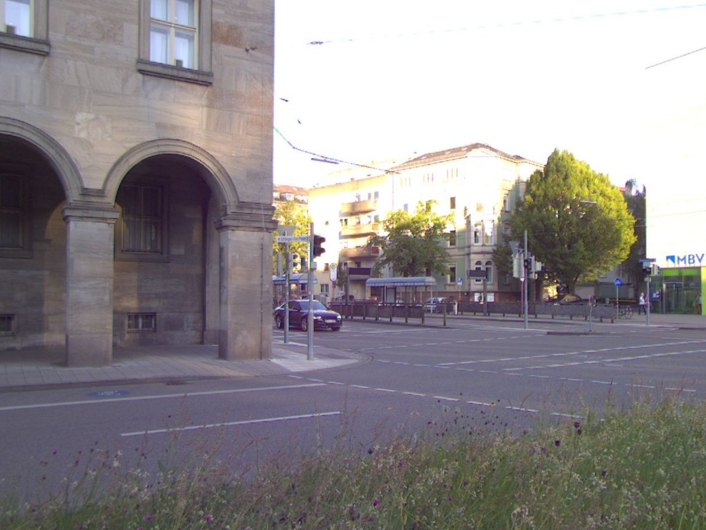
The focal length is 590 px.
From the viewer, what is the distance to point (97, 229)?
42.9 feet

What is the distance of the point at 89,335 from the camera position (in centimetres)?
1290

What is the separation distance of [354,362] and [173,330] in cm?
591

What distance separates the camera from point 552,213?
186 ft

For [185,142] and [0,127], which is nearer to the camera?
[0,127]

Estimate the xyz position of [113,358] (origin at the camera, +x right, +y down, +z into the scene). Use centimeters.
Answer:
(-552, 207, 1352)

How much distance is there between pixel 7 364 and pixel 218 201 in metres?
5.94

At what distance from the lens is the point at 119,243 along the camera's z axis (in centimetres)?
1679

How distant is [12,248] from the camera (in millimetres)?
15125

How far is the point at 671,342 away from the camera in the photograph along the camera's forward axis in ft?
62.5

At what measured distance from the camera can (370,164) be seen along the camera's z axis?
7734 centimetres

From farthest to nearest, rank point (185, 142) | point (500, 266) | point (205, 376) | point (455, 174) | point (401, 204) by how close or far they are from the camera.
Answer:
point (401, 204) > point (455, 174) > point (500, 266) > point (185, 142) > point (205, 376)

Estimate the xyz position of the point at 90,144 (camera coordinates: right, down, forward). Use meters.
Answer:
(-5.80, -2.56, 13.03)

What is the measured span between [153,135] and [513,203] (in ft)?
177

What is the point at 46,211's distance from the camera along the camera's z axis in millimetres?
15597

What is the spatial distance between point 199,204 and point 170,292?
8.85ft

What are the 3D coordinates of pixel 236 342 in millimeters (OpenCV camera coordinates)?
(-2915, 1860, 14688)

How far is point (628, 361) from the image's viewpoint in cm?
1458

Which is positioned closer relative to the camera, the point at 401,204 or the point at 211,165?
the point at 211,165

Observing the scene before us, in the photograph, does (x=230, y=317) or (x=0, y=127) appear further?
(x=230, y=317)

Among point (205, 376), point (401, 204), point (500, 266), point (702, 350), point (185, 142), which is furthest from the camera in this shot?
point (401, 204)

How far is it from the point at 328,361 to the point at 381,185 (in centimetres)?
5981

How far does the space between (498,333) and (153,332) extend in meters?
13.0
